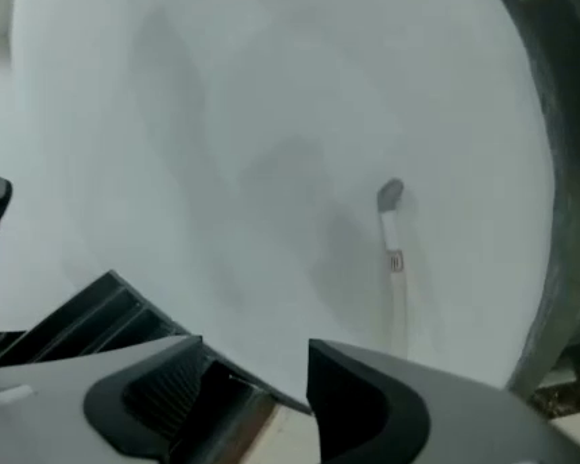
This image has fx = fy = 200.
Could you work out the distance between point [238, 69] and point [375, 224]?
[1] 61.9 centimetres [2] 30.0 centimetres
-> [2]
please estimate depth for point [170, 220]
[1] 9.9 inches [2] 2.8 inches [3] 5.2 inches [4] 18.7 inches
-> [4]
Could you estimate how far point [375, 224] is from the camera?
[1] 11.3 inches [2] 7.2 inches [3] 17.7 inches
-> [1]
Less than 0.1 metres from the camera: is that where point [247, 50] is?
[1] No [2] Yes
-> [1]
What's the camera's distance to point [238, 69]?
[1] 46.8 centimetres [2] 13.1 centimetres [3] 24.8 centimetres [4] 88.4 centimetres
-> [3]
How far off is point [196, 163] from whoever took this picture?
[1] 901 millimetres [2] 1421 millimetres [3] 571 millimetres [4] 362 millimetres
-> [4]
